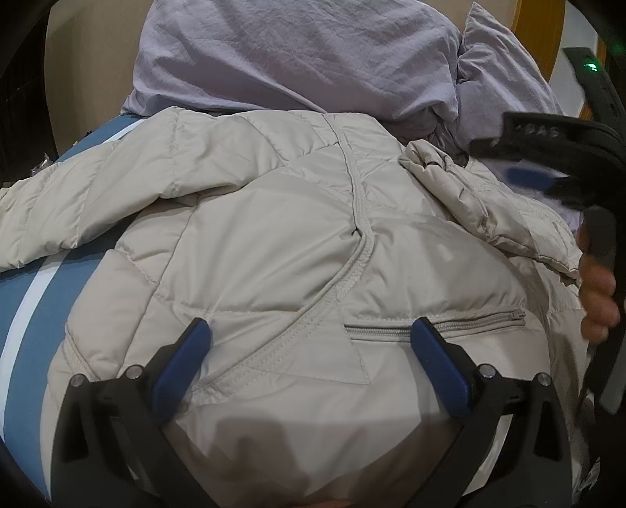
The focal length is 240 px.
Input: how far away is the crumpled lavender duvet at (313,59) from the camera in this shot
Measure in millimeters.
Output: 272mm.
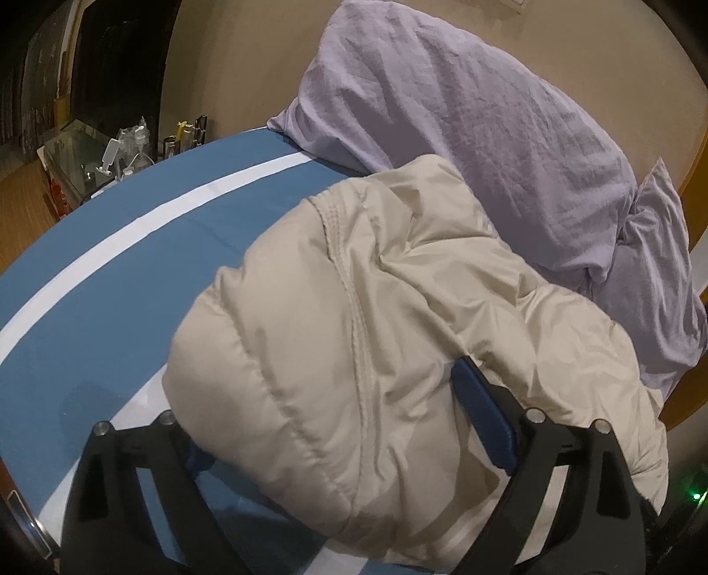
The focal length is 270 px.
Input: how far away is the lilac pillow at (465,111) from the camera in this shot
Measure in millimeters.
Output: 287mm.
